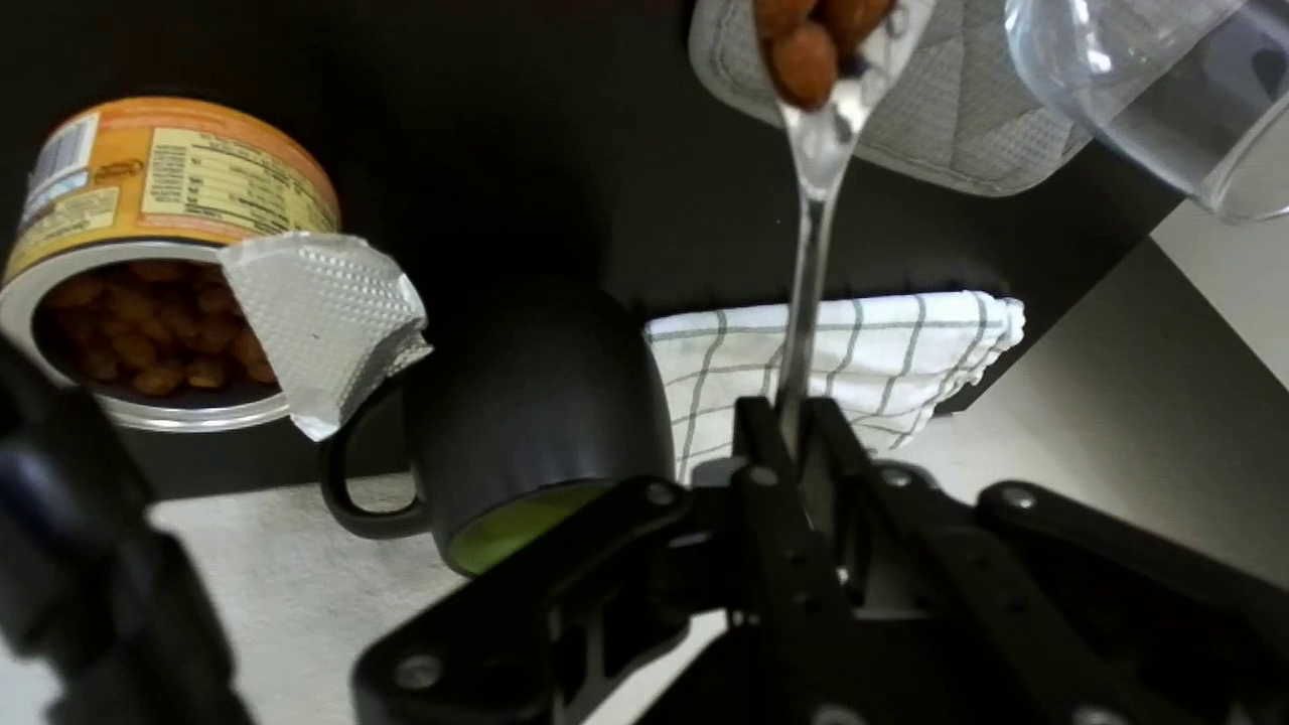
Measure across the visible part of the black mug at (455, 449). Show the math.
True size ≈ 13.5 cm
Opposite edges: (330, 511), (651, 353)
Size in the image = √((651 - 330)² + (511 - 353)²) = 358 px
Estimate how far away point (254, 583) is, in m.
0.370
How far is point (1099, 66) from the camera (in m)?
0.232
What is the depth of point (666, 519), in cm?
11.4
